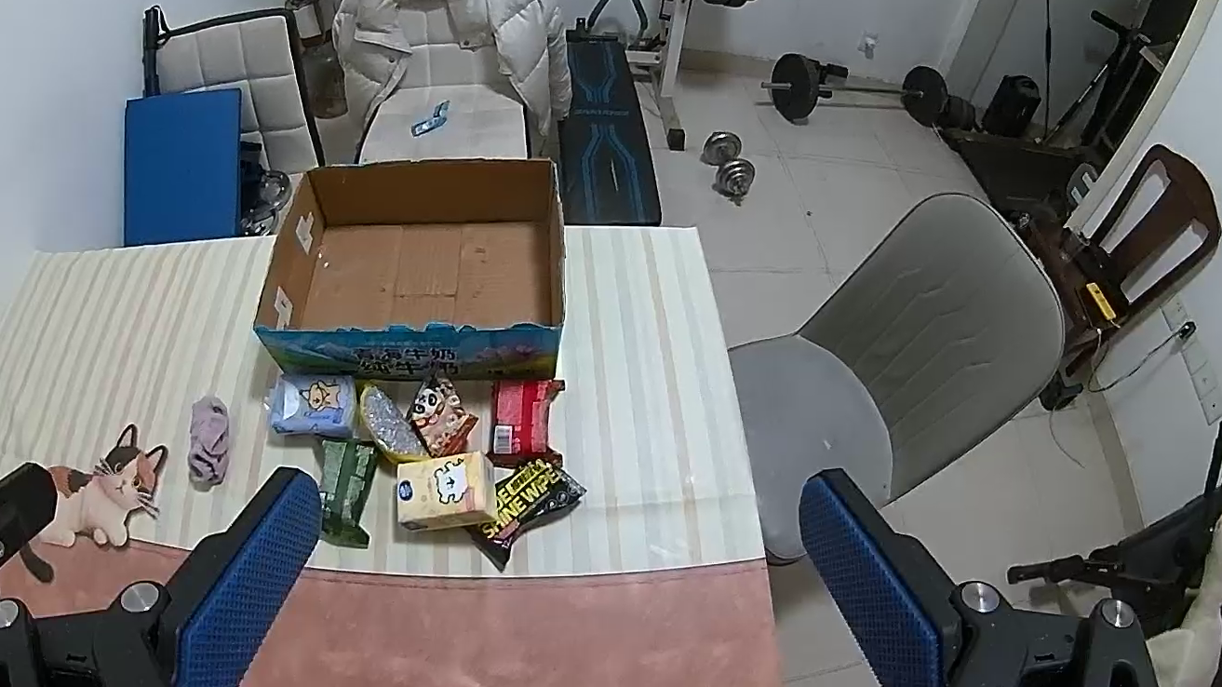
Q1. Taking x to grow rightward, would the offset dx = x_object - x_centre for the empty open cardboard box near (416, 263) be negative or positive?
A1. Negative.

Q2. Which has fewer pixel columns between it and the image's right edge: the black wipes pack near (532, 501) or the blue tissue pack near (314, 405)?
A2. The black wipes pack.

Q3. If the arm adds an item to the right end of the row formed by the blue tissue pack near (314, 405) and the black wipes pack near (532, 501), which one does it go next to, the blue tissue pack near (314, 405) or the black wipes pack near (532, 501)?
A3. The black wipes pack.

